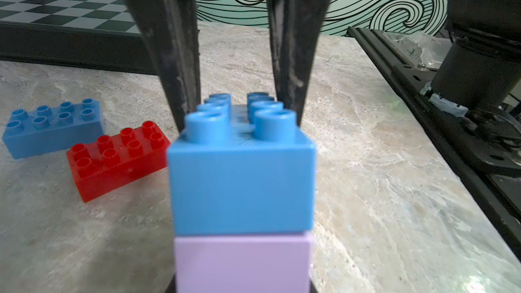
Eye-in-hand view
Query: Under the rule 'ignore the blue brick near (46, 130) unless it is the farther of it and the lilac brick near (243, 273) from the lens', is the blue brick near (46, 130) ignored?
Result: No.
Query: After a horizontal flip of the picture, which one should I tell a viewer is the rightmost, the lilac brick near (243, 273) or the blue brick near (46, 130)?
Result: The blue brick.
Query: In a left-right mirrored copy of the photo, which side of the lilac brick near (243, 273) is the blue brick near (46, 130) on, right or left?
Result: Right.
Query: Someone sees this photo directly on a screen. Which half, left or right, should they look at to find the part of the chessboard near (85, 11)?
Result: Left.
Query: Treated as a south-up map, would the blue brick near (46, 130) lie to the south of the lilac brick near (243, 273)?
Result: Yes.
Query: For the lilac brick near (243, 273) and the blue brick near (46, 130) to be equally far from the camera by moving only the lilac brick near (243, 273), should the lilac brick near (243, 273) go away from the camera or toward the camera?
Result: Away from the camera.
